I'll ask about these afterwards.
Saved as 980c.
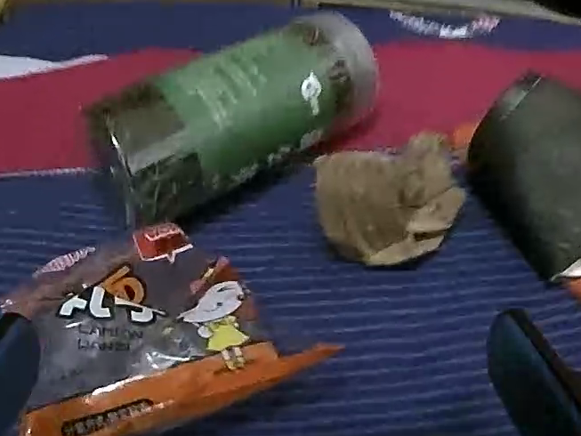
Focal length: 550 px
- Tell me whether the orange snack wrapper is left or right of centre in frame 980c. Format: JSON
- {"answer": "left"}
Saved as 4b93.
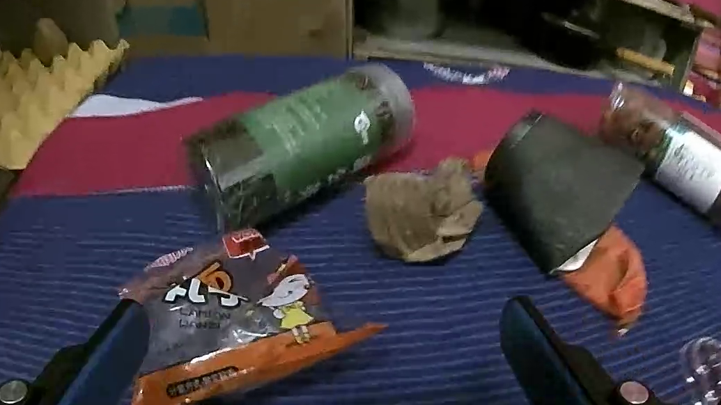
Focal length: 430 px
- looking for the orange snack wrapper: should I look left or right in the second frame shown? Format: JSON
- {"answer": "left"}
